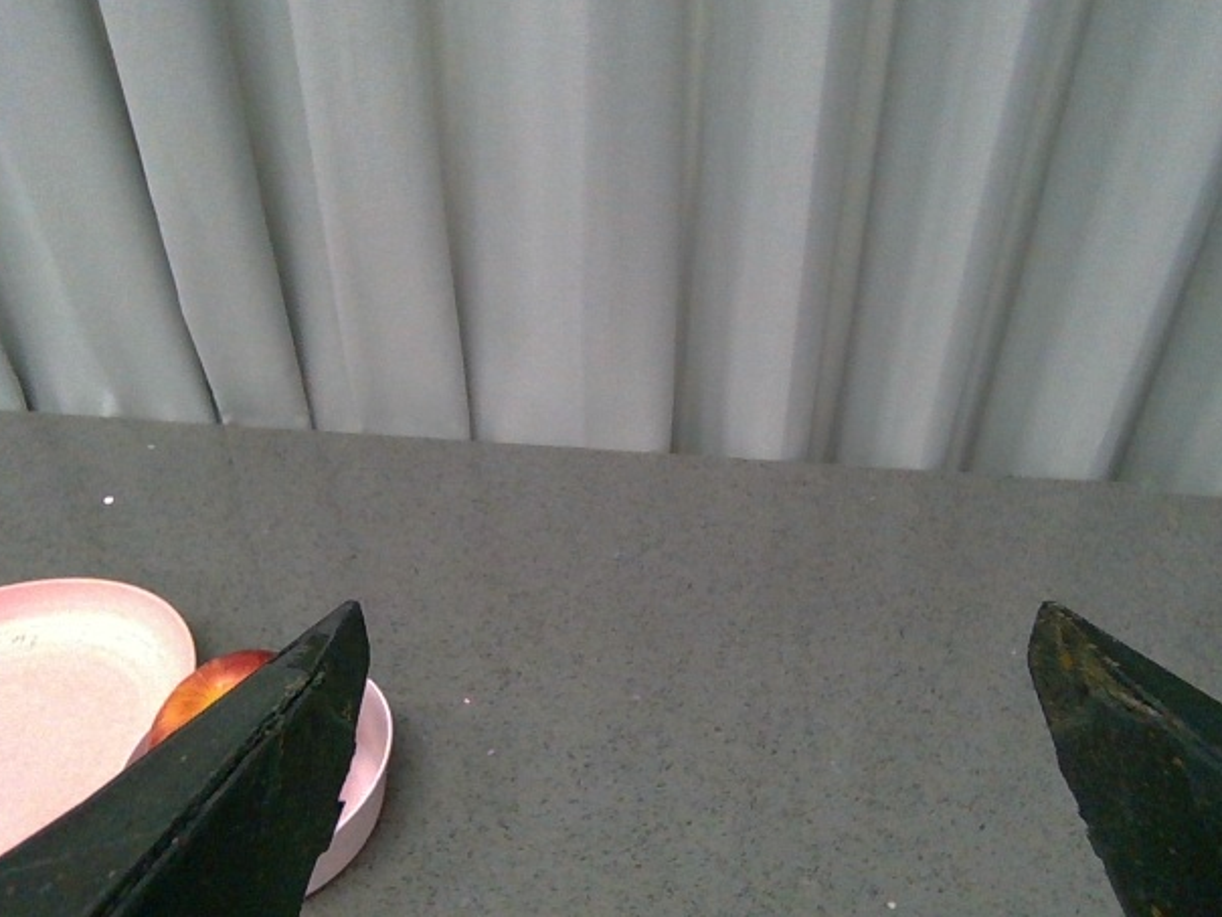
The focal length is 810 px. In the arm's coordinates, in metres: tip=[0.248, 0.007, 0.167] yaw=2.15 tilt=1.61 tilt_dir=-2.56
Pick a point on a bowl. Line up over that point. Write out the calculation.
Bowl: pixel (363, 786)
Going straight down, the gripper lands: below the image
Gap right in the image: about -0.134 m
Gap up in the image: about 0.181 m
Image right, in the arm's axes = (cos(yaw), sin(yaw)) = (cos(2.15), sin(2.15)) = (-0.547, 0.837)
Image up, in the arm's axes = (-sin(yaw), cos(yaw)) = (-0.837, -0.547)
Move = gap right * image right + gap up * image up = -0.134 * (-0.547, 0.837) + 0.181 * (-0.837, -0.547) = (-0.078, -0.211) m
Goal = tip + move = (0.248, 0.007) + (-0.078, -0.211) = (0.170, -0.204) m
Length of the move = sqrt((-0.078)^2 + (-0.211)^2) = 0.225 m
Already lined up (within 0.02 m)? 0.225 >= 0.02, so no
